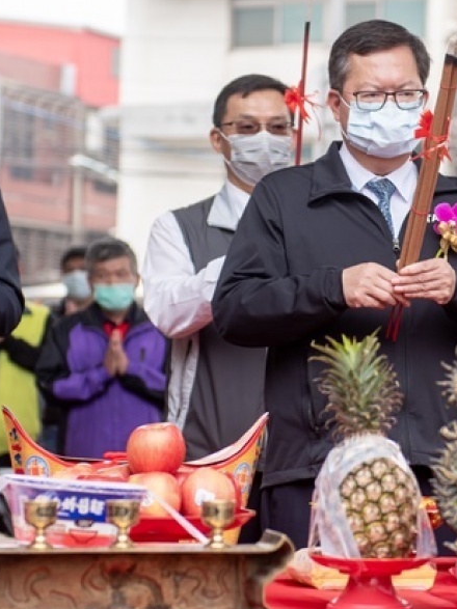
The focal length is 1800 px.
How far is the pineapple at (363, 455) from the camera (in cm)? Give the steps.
Endpoints: (369, 335), (366, 560)
Actual size ~ 26.7 cm
Size in the image = sqrt((369 - 366)**2 + (560 - 335)**2) = 225 px
Depth = focal length * actual size / size in the image = 1800 * 26.7 / 225 = 213.6 cm
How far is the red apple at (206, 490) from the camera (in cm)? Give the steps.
Endpoints: (181, 499), (243, 499)
Actual size ~ 7.9 cm
Size in the image = 243 - 181 = 62 px
Depth = focal length * actual size / size in the image = 1800 * 7.9 / 62 = 229.4 cm
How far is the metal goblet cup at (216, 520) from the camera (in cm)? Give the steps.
Endpoints: (218, 498), (218, 548)
Actual size ~ 5.3 cm
Size in the image = 548 - 498 = 50 px
Depth = focal length * actual size / size in the image = 1800 * 5.3 / 50 = 190.8 cm
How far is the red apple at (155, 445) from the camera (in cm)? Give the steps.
Endpoints: (126, 448), (185, 448)
Actual size ~ 8.0 cm
Size in the image = 185 - 126 = 59 px
Depth = focal length * actual size / size in the image = 1800 * 8.0 / 59 = 244.1 cm
